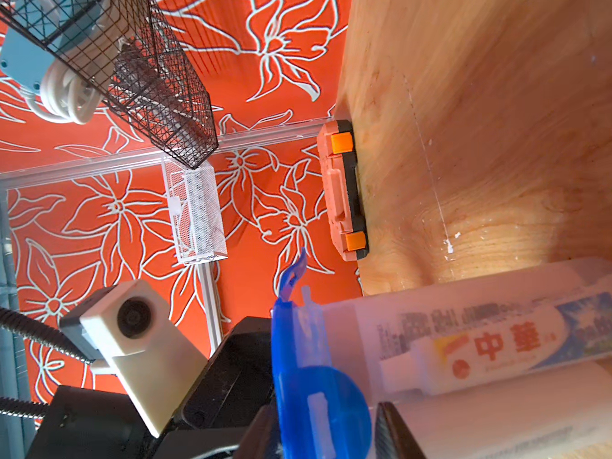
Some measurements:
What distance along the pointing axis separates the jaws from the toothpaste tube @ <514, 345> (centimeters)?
2.0cm.
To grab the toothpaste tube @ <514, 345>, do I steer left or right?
Right.
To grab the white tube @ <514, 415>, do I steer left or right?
Right.
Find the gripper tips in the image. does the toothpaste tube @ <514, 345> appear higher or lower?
Higher.
